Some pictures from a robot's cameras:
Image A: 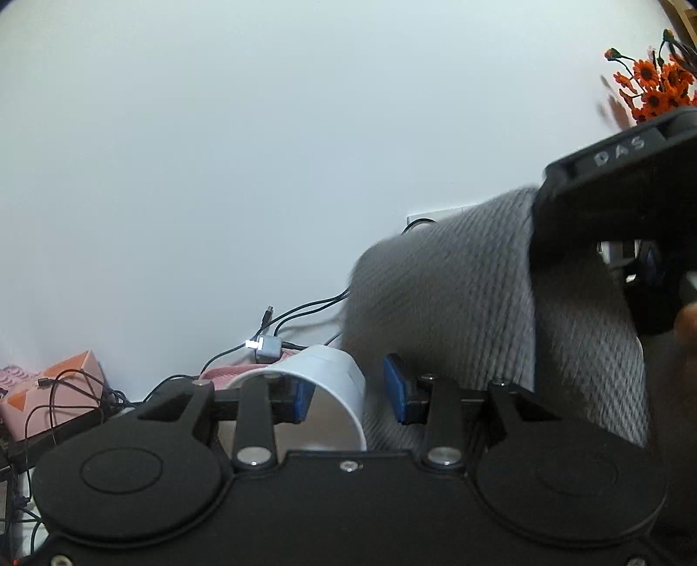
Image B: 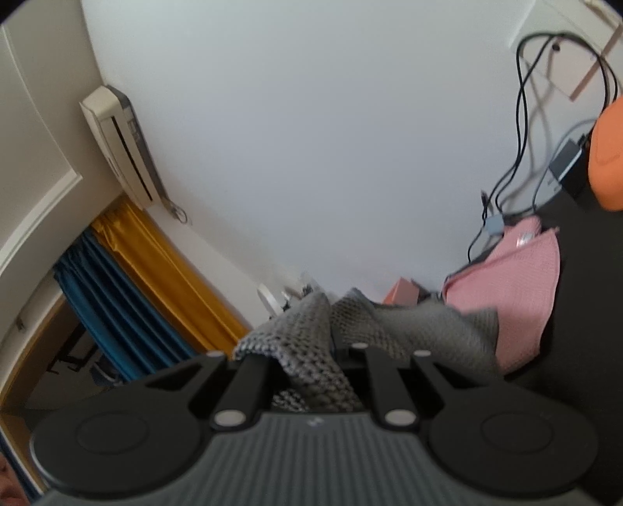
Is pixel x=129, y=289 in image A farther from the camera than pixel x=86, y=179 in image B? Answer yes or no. No.
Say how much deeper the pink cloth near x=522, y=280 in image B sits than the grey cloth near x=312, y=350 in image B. 15.6 centimetres.
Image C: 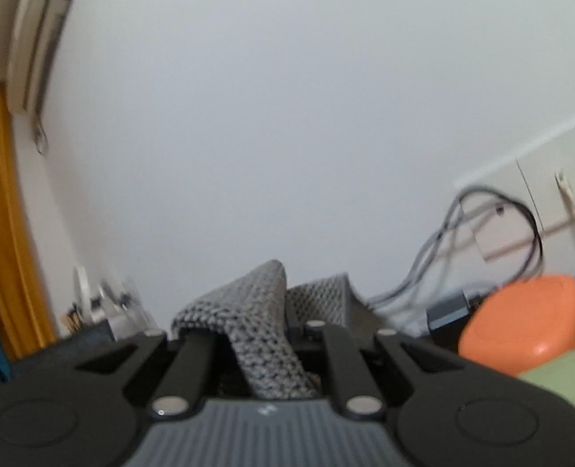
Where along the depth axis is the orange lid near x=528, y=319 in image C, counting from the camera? 23.0 centimetres.
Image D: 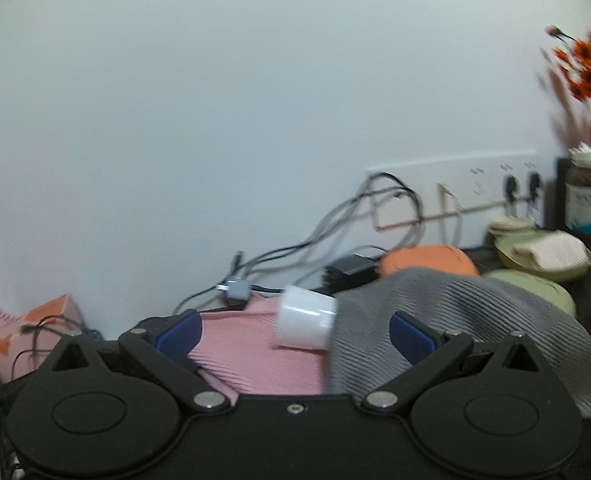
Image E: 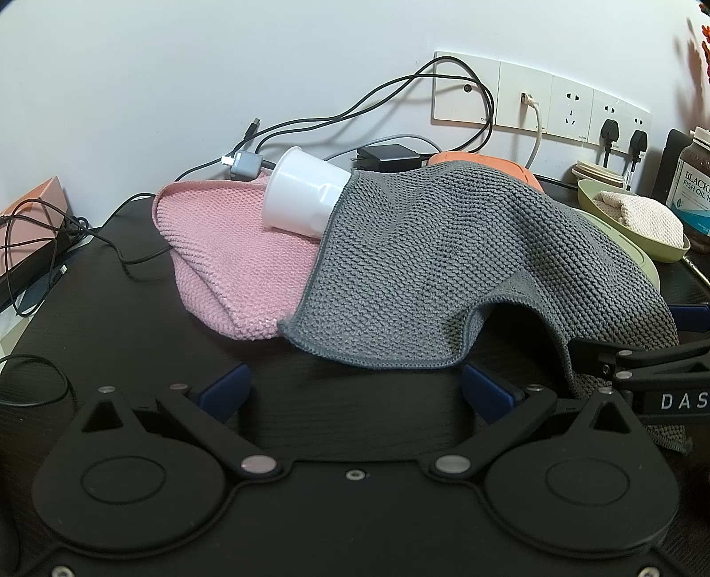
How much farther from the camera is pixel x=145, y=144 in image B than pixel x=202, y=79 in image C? 57.5 centimetres.
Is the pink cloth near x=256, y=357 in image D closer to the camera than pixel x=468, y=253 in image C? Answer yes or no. Yes.
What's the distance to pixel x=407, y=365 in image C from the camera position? 6.8 centimetres.
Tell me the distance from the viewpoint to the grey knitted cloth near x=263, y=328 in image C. 8.5 centimetres.
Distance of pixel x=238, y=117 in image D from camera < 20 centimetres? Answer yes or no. No.
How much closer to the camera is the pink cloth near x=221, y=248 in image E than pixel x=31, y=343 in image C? 81.7 centimetres.
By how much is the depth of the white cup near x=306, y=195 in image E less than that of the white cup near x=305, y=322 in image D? 4.3 centimetres.
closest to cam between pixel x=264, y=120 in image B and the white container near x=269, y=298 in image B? Pixel x=264, y=120 in image B.
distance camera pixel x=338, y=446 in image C 4.6 centimetres.
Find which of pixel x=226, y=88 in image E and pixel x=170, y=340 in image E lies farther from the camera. Pixel x=226, y=88 in image E.
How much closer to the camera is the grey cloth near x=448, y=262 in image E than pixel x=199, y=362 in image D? 5.9 centimetres.
